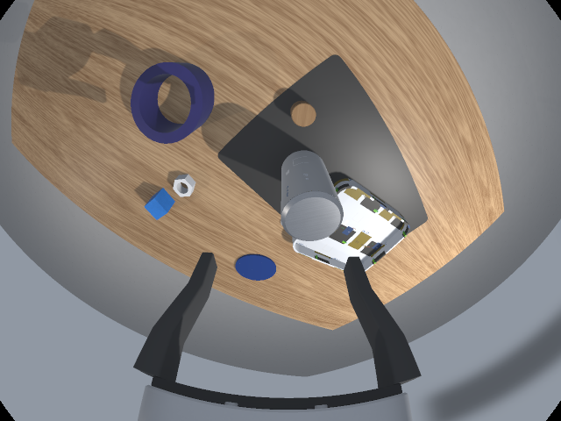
How far is the nut at pixel (181, 189) from where the picture was taken? Measure in metres. Leave out the unit.
0.325
Could you estimate how far the can at pixel (308, 198) is from the camera? Measure in metres. Leave out the unit.
0.198
Can you measure the coaster at pixel (255, 267) to the tray at pixel (358, 230)? Measure in metres. Leave out the unit.
0.227
Let me know the depth of the cylinder at pixel (302, 113). Measure in metres. Leave out the unit.
0.237
Judging from the image, how far is the cylinder at pixel (302, 113) from the can at pixel (308, 198)? Measure in metres. Leave out the unit.
0.113
Camera-to-coaster at pixel (255, 267) range? Measure in metres. Leave out the unit.
0.443
What distance is the tray at pixel (358, 230) from the camera at? Measure in metres. Leave out the unit.
0.381
Tell me how far into the scene the spot at (387, 287) sits, measured from the camera. Measure in metres. Leave out the unit.
0.515
